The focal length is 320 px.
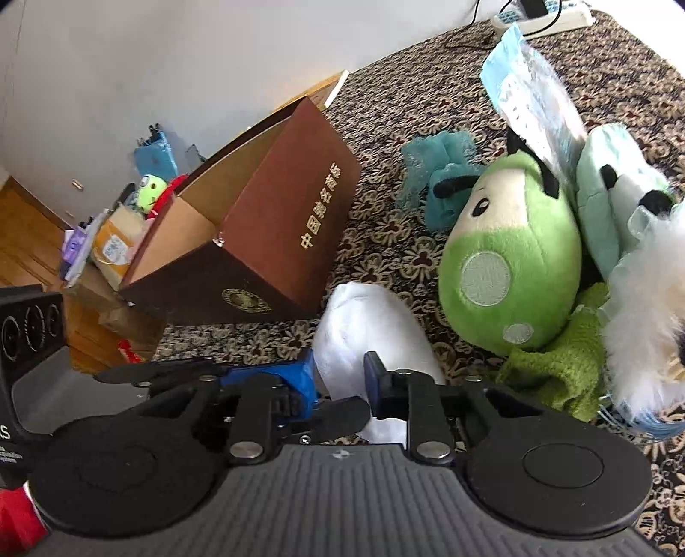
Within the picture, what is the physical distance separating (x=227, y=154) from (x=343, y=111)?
9.41 inches

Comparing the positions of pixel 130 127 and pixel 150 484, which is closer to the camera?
pixel 150 484

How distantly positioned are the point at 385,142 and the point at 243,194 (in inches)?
9.28

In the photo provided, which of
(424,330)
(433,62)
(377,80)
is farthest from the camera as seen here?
(377,80)

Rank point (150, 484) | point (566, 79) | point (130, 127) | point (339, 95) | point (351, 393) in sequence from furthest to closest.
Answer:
point (130, 127), point (339, 95), point (566, 79), point (351, 393), point (150, 484)

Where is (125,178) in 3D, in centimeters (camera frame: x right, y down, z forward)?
(-102.5, -47.7, 120.1)

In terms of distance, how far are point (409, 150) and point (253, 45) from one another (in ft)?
2.168

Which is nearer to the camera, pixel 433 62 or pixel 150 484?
pixel 150 484

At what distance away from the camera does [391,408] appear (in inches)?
3.65

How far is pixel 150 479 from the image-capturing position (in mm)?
42

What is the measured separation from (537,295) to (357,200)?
25.5 cm

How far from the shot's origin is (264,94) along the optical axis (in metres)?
0.761

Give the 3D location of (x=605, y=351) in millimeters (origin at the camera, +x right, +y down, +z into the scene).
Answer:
(114, 31, 102)

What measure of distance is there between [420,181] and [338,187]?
0.313 feet

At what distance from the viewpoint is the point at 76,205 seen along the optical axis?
152.6cm

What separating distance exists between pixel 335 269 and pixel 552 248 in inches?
8.26

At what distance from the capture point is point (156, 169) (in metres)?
1.003

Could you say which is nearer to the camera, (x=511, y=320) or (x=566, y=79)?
(x=511, y=320)

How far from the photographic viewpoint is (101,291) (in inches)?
41.18

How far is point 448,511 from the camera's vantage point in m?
0.039

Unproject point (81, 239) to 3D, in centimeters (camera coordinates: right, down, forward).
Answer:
(-115.4, -17.4, 105.2)

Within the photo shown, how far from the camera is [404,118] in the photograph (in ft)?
1.282

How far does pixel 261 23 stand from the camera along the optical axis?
22.27 inches
